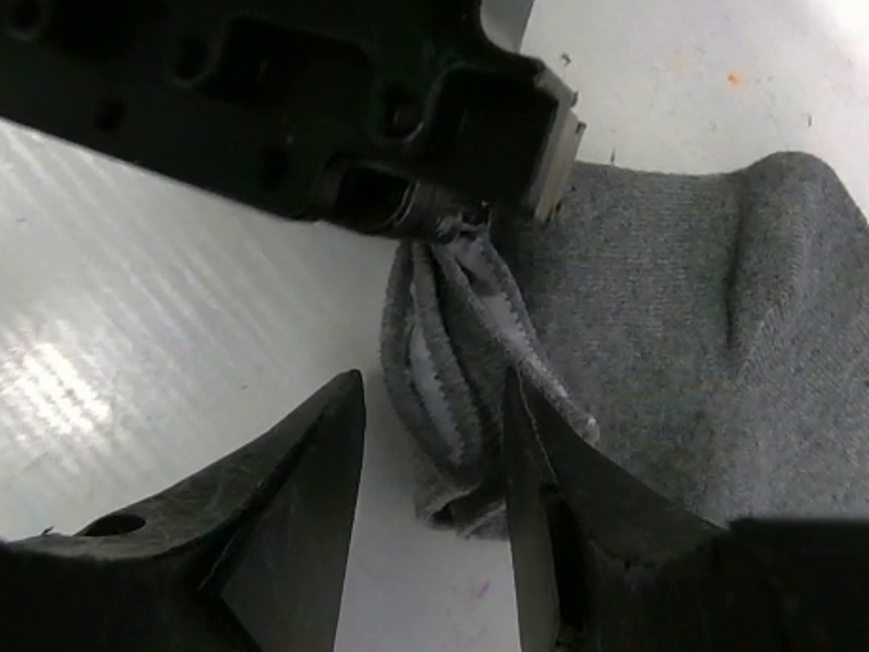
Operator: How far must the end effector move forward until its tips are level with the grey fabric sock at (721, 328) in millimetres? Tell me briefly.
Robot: Looks like 23 mm.
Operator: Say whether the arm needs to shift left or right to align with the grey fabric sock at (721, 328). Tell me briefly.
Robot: Going by the photo, right.
